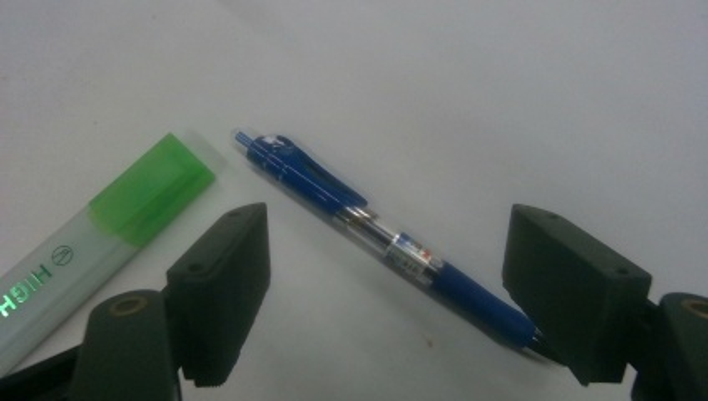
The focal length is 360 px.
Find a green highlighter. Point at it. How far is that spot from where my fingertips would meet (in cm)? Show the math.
Where the fingertips would meet: pixel (382, 221), depth: about 11.2 cm
Green highlighter: pixel (60, 273), depth: about 12.3 cm
Forward = object depth - fingertip depth = 12.3 - 11.2 = 1.1 cm
Right of the fingertips: about -10.9 cm
Down from the fingertips: about 1.8 cm
Total distance = sqrt(forward^2 + right^2 + down^2) = sqrt(1.1^2 + (-10.9)^2 + 1.8^2) = 11.1 cm
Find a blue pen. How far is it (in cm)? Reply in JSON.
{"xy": [274, 154], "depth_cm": 14.1}
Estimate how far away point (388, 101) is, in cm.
15.6
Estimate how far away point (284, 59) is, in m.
0.161
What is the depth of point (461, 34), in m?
0.165
